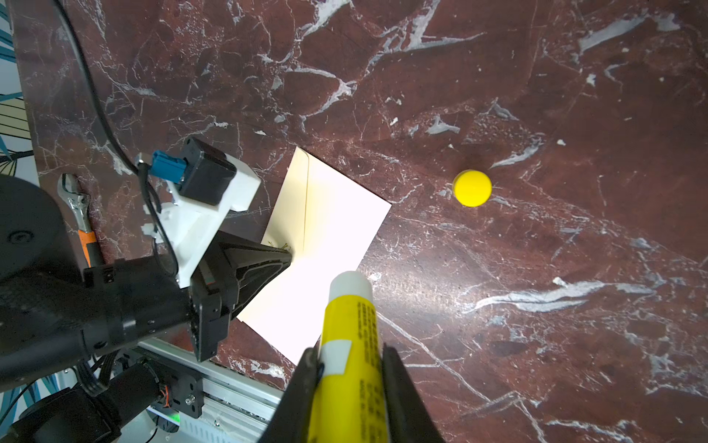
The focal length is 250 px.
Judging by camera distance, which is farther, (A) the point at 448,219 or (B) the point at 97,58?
(B) the point at 97,58

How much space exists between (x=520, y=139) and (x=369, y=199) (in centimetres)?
12.8

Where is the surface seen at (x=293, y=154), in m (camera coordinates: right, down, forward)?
(-0.056, -0.061, 0.257)

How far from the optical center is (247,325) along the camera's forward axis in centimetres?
32.2

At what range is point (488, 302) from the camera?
21.9 centimetres

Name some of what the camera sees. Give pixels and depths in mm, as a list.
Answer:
- glue stick [352, 383]: 75 mm

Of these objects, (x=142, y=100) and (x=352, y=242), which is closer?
(x=352, y=242)

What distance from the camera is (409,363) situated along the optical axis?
254 millimetres

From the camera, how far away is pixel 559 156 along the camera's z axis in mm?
185

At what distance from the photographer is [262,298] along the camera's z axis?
0.303 m

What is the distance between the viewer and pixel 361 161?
235mm

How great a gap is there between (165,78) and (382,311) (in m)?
0.356

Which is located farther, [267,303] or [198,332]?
[267,303]

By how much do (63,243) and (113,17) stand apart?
32.9 centimetres

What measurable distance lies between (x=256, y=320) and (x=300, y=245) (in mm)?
120

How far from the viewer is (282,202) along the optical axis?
0.889 ft

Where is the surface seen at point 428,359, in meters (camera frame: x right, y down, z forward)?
(0.080, 0.131, 0.247)

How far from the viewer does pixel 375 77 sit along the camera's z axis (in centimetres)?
21.8
